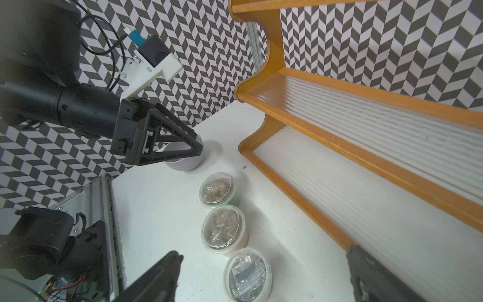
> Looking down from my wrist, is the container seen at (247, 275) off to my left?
yes
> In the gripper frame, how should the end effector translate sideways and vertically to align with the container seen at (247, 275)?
left: 1.1 cm; down: 15.6 cm
